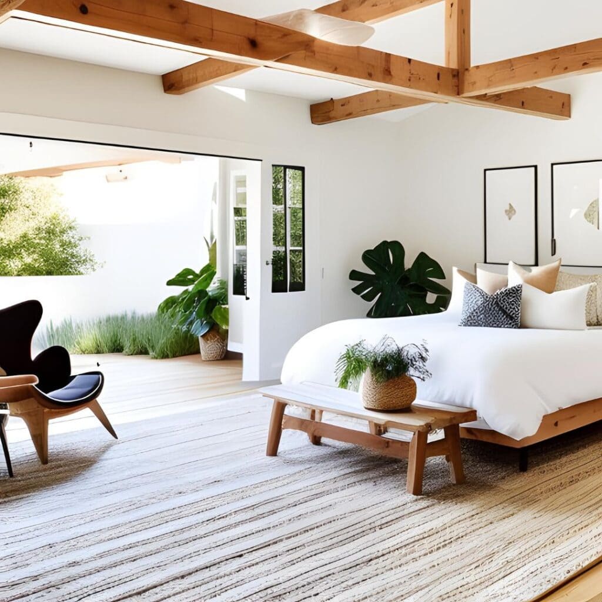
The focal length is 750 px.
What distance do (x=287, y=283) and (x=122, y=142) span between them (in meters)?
2.08

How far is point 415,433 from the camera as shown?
378cm

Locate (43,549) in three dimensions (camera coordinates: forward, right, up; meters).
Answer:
(3.13, -1.07, -1.04)

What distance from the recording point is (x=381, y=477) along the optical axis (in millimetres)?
4078

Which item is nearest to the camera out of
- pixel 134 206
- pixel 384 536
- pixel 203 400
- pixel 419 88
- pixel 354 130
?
pixel 384 536

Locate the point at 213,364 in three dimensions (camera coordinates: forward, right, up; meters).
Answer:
(8.04, -0.94, -0.68)

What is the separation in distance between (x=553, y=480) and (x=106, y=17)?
3.22 metres

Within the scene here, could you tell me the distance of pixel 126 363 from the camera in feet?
26.5

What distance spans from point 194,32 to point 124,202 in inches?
236

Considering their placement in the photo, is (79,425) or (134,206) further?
(134,206)

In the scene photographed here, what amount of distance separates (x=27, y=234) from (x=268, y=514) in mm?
6540

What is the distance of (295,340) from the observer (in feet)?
23.1

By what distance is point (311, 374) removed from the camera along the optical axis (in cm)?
488

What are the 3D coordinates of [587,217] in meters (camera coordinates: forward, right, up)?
(6.62, 2.53, 0.73)

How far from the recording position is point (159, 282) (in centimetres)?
941

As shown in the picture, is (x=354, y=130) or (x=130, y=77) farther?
(x=354, y=130)

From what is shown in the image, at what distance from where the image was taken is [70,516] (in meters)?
3.51

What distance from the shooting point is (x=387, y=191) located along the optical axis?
7852 mm

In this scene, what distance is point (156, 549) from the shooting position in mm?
3113

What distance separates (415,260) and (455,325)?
2161 mm

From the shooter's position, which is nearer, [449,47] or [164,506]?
[164,506]

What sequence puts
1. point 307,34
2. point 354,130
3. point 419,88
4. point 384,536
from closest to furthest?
point 384,536, point 307,34, point 419,88, point 354,130

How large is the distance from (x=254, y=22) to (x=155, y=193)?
227 inches
